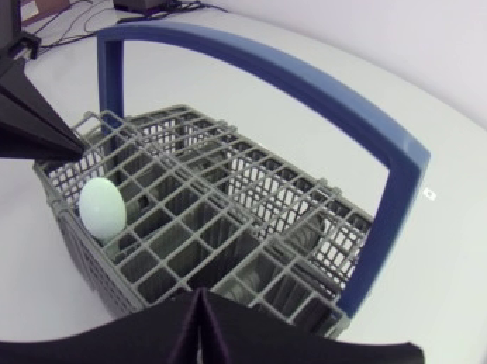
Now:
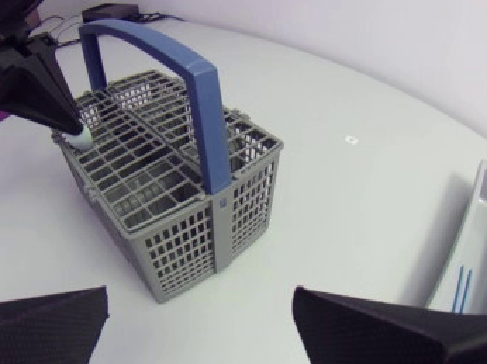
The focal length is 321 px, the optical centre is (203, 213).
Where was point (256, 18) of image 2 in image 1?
[313, 17]
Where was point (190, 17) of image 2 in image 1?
[235, 8]
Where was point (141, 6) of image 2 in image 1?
out of view
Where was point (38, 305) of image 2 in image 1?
on the gripper
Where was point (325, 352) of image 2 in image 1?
on the gripper
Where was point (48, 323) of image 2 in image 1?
on the gripper
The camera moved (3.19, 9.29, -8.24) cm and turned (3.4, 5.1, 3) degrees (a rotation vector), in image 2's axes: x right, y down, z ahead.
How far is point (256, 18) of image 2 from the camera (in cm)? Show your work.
Same point in image 1: (313, 17)
Lens distortion: too large to triangulate
Depth by eye ≈ 71.7 cm
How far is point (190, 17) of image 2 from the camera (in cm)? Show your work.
Same point in image 1: (235, 8)
Lens distortion: too large to triangulate
Depth by eye ≈ 87.5 cm
